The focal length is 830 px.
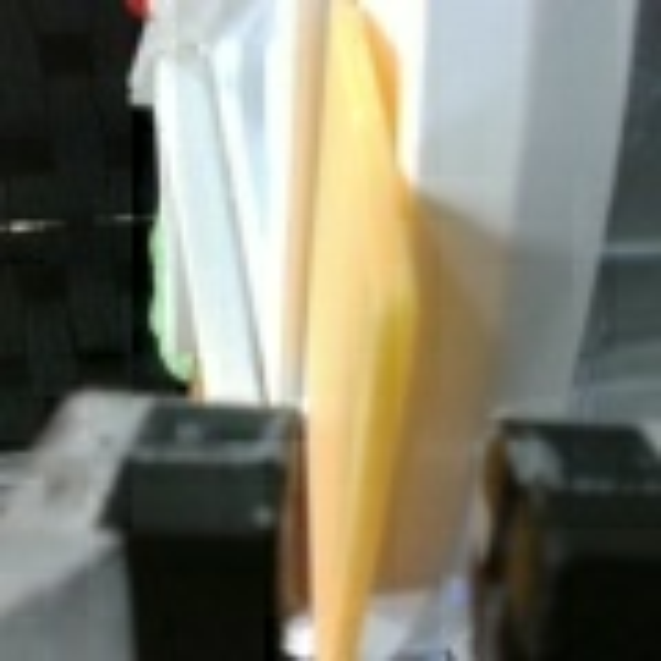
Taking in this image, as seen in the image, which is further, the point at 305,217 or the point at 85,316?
the point at 85,316

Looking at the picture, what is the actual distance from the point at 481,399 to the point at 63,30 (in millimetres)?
601

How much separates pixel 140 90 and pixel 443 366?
0.20 metres

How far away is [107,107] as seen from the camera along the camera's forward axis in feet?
2.05

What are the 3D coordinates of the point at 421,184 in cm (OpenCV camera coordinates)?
(0.6, -1.5, 7.5)

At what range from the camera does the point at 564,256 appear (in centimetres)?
7.7

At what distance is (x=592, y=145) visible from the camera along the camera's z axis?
7.3 centimetres

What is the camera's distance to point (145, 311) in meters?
0.71

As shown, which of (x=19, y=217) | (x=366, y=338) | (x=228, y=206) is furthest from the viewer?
(x=19, y=217)

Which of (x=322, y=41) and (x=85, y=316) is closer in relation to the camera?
(x=322, y=41)

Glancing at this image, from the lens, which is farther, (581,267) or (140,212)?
(140,212)

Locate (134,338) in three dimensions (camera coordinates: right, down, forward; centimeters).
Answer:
(-19.1, -1.5, 71.9)

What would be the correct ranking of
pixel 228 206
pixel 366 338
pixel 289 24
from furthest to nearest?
pixel 228 206, pixel 289 24, pixel 366 338

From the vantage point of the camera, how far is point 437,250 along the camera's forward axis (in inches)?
3.02

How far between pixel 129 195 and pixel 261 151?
0.53 metres

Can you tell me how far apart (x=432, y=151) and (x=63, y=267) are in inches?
25.67

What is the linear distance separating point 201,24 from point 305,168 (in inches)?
2.27

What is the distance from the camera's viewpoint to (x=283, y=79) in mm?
118

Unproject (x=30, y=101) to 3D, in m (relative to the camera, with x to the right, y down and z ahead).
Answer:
(-0.236, -0.184, 0.610)

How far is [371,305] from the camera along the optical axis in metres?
0.07

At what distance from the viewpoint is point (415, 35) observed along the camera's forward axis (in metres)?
0.07

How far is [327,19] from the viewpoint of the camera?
11.2 cm
